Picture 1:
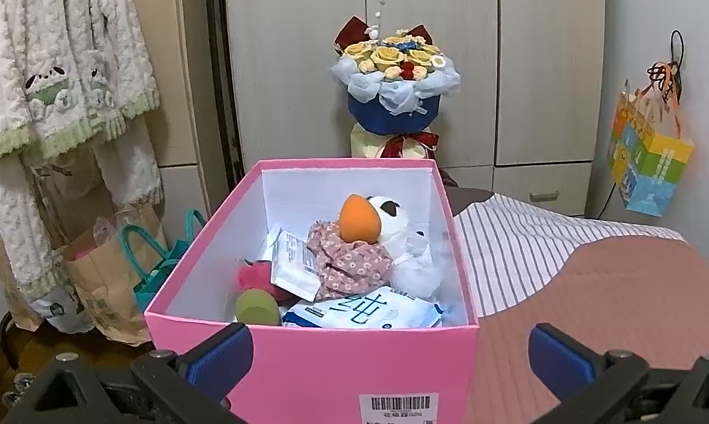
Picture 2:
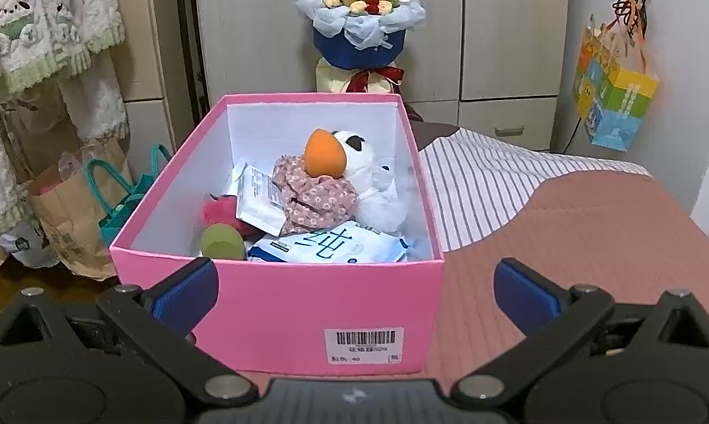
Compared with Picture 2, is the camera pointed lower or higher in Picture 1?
higher
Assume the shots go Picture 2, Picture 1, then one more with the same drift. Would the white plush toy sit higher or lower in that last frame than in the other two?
lower
